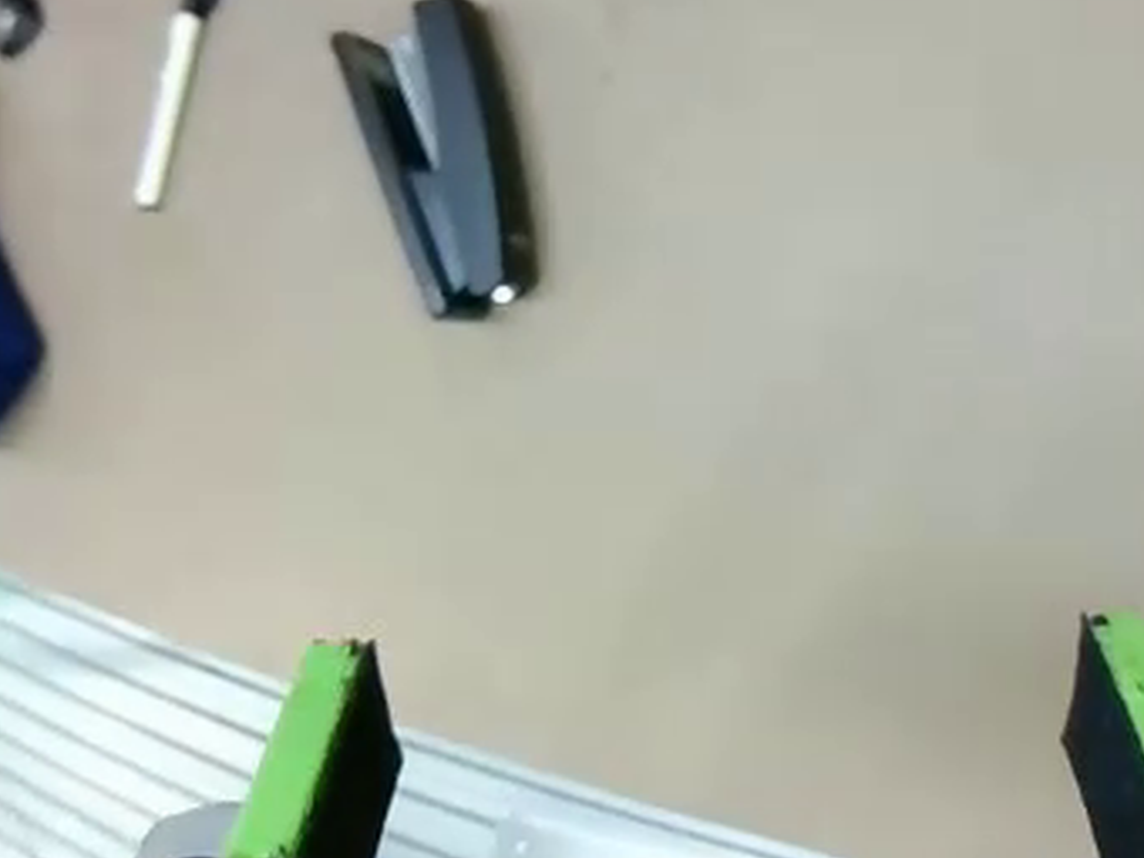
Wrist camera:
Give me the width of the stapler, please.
5 cm
